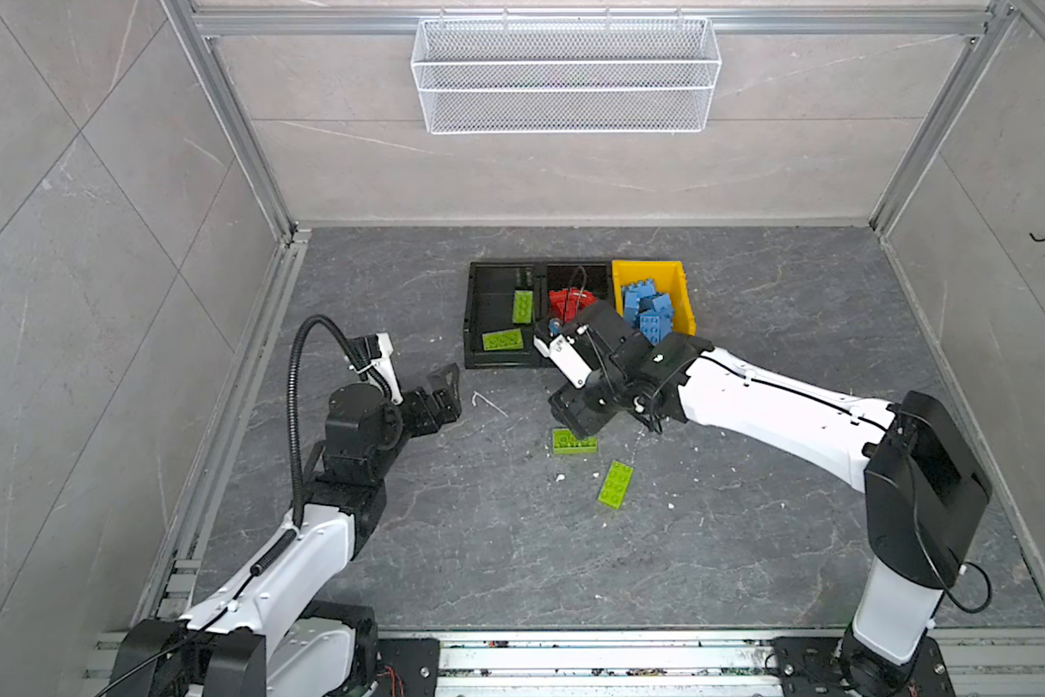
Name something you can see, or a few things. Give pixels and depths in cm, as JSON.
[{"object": "white wire mesh basket", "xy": [488, 87], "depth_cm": 102.5}]
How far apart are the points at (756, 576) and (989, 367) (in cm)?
51.9
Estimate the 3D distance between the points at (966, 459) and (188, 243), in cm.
101.8
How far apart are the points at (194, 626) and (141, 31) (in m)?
0.779
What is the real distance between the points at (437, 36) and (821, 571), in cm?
92.3
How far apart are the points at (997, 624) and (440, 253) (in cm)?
99.8
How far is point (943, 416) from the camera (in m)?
0.490
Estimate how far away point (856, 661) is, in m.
0.658
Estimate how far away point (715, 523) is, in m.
0.867
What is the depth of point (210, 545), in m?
0.853
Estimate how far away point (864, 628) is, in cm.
63.5
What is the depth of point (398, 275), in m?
1.156
